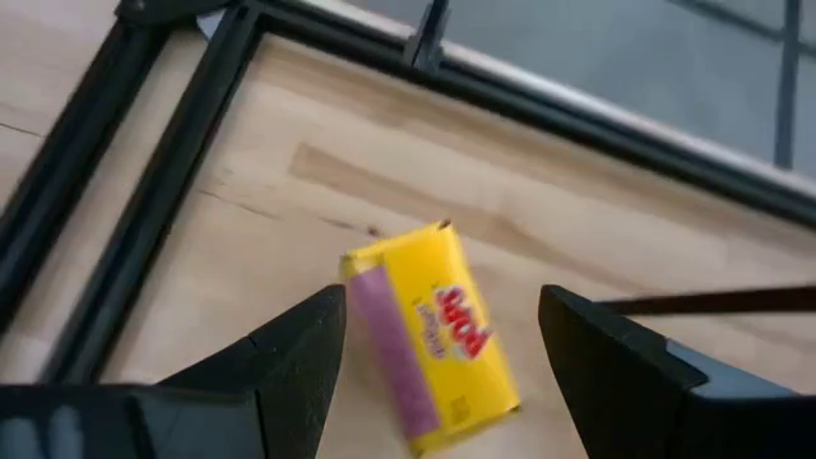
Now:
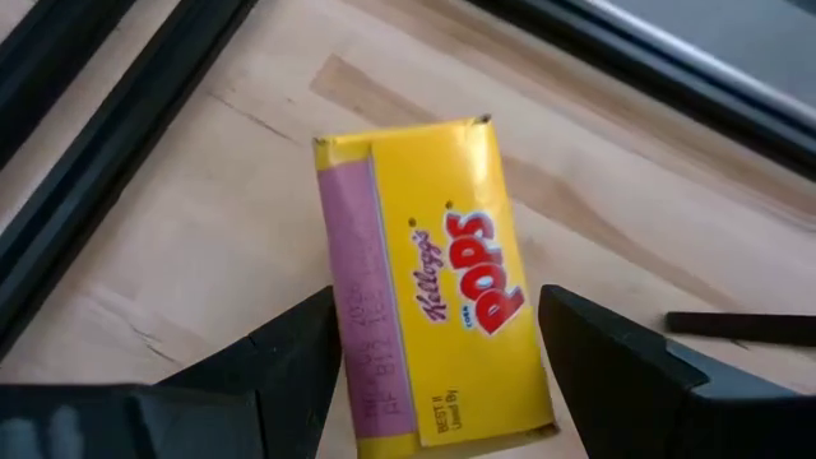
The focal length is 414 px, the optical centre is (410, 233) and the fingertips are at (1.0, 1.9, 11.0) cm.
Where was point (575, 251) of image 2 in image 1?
[521, 270]
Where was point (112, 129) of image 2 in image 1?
[131, 244]
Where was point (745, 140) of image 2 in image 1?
[632, 163]
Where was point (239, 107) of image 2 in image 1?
[229, 199]
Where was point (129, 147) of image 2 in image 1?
[146, 251]
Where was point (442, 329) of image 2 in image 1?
[445, 363]
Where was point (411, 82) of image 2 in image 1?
[369, 154]
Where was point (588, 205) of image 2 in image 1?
[524, 233]
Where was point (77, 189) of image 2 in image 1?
[111, 296]
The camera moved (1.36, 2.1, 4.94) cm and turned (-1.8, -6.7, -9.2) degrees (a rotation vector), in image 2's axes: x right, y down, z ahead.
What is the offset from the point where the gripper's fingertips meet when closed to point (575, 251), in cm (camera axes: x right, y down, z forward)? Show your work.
Same point in image 1: (521, 270)
Lens distortion: small
Corrected for the turn = (521, 270) rotated by (1.8, 6.7, 9.2) degrees = (567, 280)
Shift in y = 280 - 251 = 29 px
Pixels from centre = 280 - 233 = 47 px
Depth = (focal length * move down - pixels from centre * move ahead) / shift = (414 * 2.1 - 47 * 4.94) / 29 = (869.4 - 232.18) / 29 = 637.22 / 29 = 22.0 cm
Right of the camera = (x - centre x) * depth / focal length = (575 - 410) * 22.0 / 414 = 8.8 cm
Down from the camera = (y - centre y) * depth / focal length = (251 - 233) * 22.0 / 414 = 1.0 cm
Offset = (right, down, depth) - fingertips = (8.8, 1.0, 22.0) - (1.0, 1.9, 11.0) = (7.8, -0.9, 11.0) cm
Between the fingers? no
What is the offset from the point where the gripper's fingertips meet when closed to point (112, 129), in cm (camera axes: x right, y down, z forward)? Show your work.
Same point in image 1: (131, 244)
Lens distortion: small
Corrected for the turn = (131, 244) rotated by (1.8, 6.7, 9.2) degrees = (199, 193)
Shift in x = 199 - 112 = 87 px
Pixels from centre = 199 - 410 = -211 px
Depth = (focal length * move right - pixels from centre * move ahead) / shift = (414 * 1.36 - (-211) * 4.94) / 87 = (563.04 - (-1042.34)) / 87 = 1605.38 / 87 = 18.5 cm
Right of the camera ~ -13.5 cm
Down from the camera ~ -4.7 cm
Offset = (right, down, depth) - fingertips = (-13.5, -4.7, 18.5) - (1.0, 1.9, 11.0) = (-14.5, -6.6, 7.5) cm
Between the fingers? no
